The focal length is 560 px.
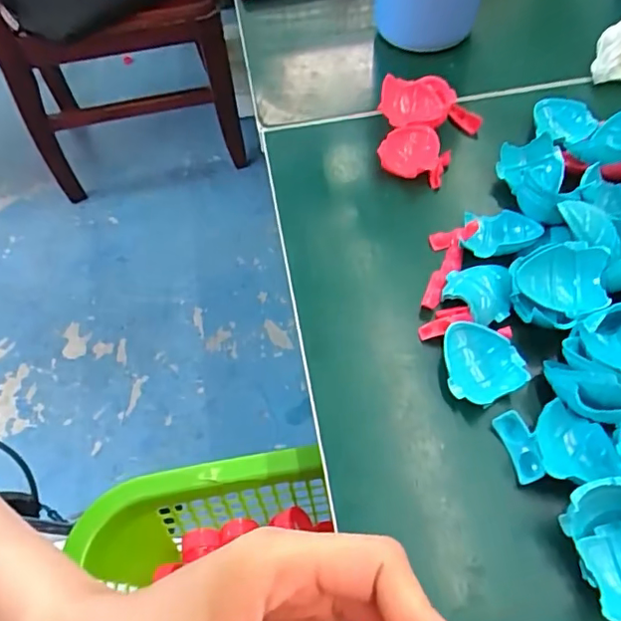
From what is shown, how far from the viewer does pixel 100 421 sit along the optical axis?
1118 mm

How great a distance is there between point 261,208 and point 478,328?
3.726 feet

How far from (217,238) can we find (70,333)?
0.404 m

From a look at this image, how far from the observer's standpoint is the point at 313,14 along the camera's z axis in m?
0.505

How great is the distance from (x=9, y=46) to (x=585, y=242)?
1172 mm

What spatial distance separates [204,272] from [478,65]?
0.958 meters

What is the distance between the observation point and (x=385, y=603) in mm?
164

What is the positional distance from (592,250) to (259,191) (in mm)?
1165

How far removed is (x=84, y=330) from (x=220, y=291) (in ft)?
1.027

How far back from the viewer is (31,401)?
1.142 m

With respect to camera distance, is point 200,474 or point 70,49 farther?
point 70,49

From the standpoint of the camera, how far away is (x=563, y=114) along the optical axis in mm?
392

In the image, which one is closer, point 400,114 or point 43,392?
point 400,114

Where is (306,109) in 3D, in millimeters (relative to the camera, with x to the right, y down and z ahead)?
(-3, -146, 405)

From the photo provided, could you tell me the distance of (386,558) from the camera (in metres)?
0.169

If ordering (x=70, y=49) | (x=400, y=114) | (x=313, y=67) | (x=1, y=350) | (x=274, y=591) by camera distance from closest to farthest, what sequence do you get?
(x=274, y=591) < (x=400, y=114) < (x=313, y=67) < (x=70, y=49) < (x=1, y=350)

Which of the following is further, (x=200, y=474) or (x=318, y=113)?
(x=318, y=113)

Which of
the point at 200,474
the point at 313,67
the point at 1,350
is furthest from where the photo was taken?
the point at 1,350

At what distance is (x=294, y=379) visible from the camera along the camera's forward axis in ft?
3.775

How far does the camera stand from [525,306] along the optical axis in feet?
0.968

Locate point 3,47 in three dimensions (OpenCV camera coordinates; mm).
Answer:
(-588, -504, 1070)

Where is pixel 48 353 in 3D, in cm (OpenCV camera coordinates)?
(-56.9, 9.4, 121.2)

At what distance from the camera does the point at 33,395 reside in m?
1.153
